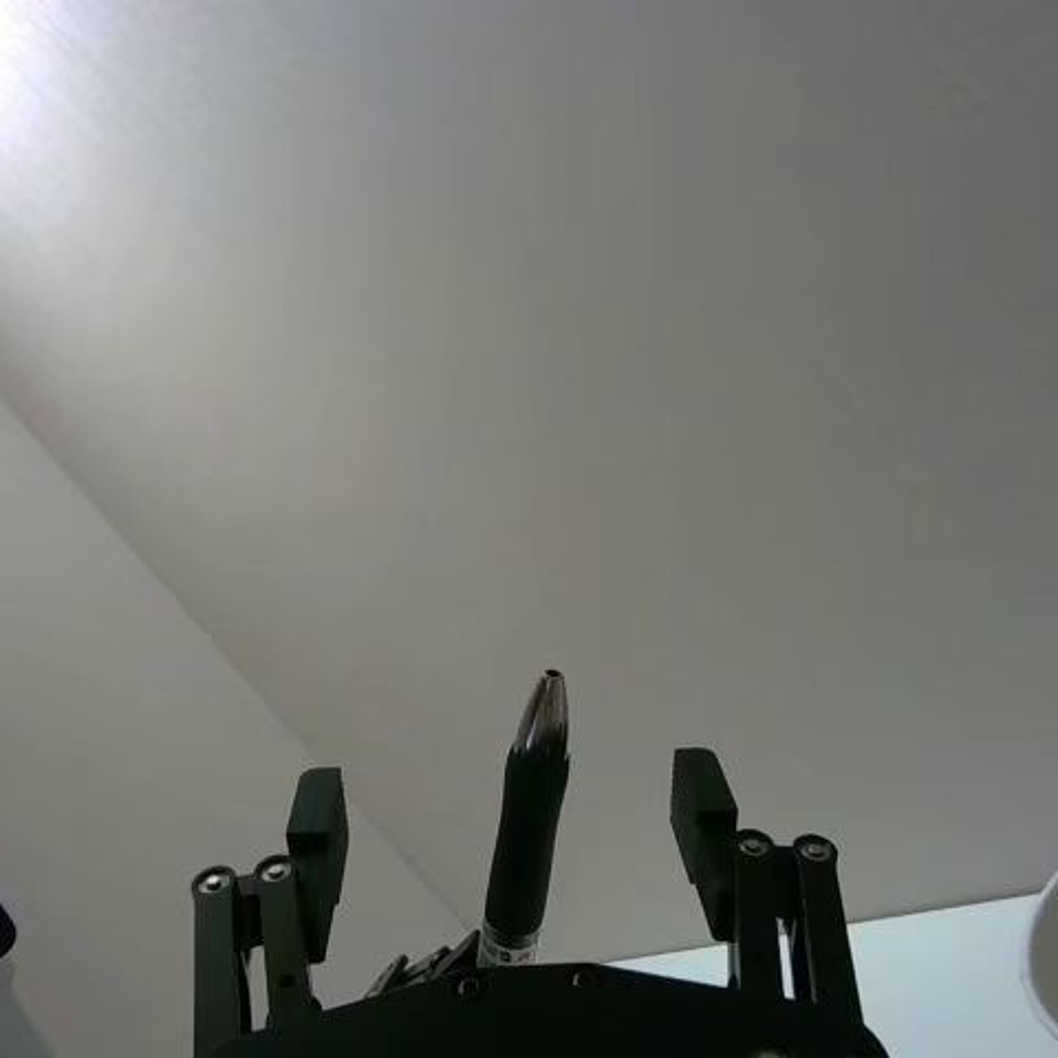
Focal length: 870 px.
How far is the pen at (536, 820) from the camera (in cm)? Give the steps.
Actual span ≈ 1.1 cm
Opposite edges: (500, 814), (559, 825)
Apparent span = √((559 - 500)² + (825 - 814)²) = 60 px
Depth = focal length × actual span / apparent span = 870 × 1.1 / 60 = 16.0 cm
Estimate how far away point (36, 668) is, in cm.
80.2
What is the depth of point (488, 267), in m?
0.424
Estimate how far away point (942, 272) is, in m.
0.304
